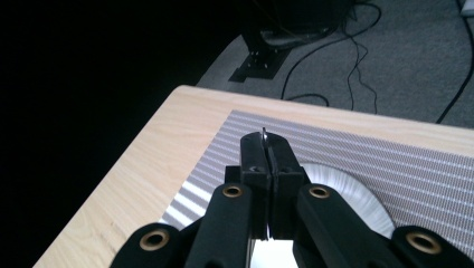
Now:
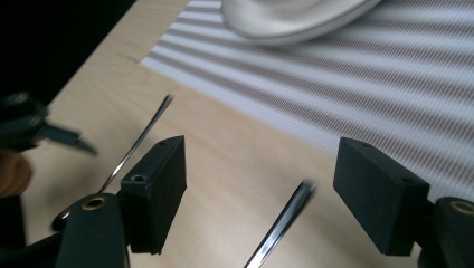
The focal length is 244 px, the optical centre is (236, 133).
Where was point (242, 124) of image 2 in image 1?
out of view
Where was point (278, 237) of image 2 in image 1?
out of view
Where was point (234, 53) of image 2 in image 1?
out of view
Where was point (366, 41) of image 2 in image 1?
out of view
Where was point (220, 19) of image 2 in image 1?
hidden
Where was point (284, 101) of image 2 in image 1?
out of view
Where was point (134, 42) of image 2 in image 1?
[119, 227]
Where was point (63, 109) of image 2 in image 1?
out of view
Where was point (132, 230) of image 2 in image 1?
on the gripper
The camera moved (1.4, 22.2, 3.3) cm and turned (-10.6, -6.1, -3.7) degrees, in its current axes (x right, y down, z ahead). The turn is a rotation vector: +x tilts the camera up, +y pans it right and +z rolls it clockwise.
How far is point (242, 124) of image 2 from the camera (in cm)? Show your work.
Match in image 1: out of view, so can't triangulate
Estimated depth ≈ 21.1 cm
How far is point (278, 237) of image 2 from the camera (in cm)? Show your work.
Match in image 1: out of view, so can't triangulate
Estimated depth ≈ 15.3 cm
